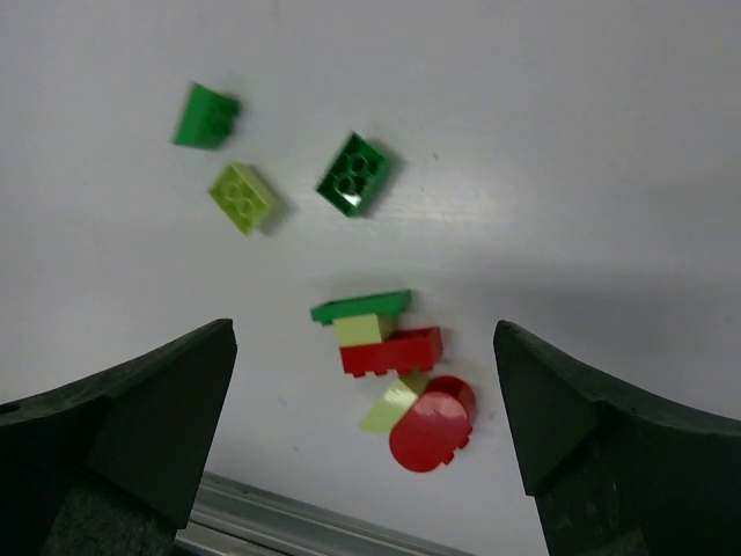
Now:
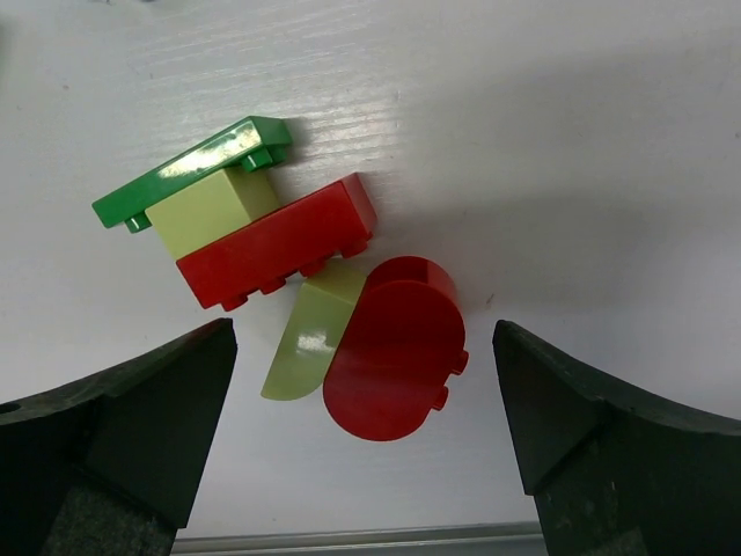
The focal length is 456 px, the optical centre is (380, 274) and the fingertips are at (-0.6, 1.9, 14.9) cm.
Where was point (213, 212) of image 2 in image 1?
[364, 330]
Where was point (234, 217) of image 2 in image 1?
[374, 336]
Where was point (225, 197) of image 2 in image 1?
[372, 326]
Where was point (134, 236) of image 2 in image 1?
[323, 328]
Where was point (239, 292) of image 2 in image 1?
[363, 370]
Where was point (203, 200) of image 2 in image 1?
[361, 324]
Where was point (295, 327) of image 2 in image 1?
[386, 397]
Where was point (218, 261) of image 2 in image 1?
[359, 353]
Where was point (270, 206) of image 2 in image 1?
[391, 332]
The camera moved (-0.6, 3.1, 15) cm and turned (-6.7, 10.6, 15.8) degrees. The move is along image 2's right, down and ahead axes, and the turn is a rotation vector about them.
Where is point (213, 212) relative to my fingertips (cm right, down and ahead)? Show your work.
Same point in image 1: (364, 330)
Lens distortion: small
Without the rotation = (364, 330) rotated by (6.7, -10.6, -15.8) degrees = (288, 292)
Disparity in y = 292 - 212 = 80 px
Pixels from centre = 292 - 274 = 18 px
Depth = (focal length * move down - pixels from centre * move ahead) / disparity = (456 * 3.1 - 18 * 15) / 80 = (1413.6 - 270) / 80 = 1143.6 / 80 = 14.3 cm
Right of the camera = (x - centre x) * depth / focal length = (213 - 380) * 14.3 / 456 = -5.2 cm
Down from the camera = (y - centre y) * depth / focal length = (212 - 274) * 14.3 / 456 = -1.9 cm
Offset = (right, down, depth) - fingertips = (-5.2, -1.9, 14.3) - (-0.6, 1.9, 14.9) = (-4.6, -3.8, -0.6) cm
Between the fingers? no
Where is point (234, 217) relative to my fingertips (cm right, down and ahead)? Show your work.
Same point in image 1: (374, 336)
Lens distortion: small
Without the rotation = (374, 336) rotated by (6.7, -10.6, -15.8) degrees = (300, 294)
Disparity in y = 294 - 217 = 77 px
Pixels from centre = 294 - 274 = 20 px
Depth = (focal length * move down - pixels from centre * move ahead) / disparity = (456 * 3.1 - 20 * 15) / 77 = (1413.6 - 300) / 77 = 1113.6 / 77 = 14.5 cm
Right of the camera = (x - centre x) * depth / focal length = (234 - 380) * 14.5 / 456 = -4.6 cm
Down from the camera = (y - centre y) * depth / focal length = (217 - 274) * 14.5 / 456 = -1.8 cm
Offset = (right, down, depth) - fingertips = (-4.6, -1.8, 14.5) - (-0.6, 1.9, 14.9) = (-4.0, -3.7, -0.4) cm
Between the fingers? no
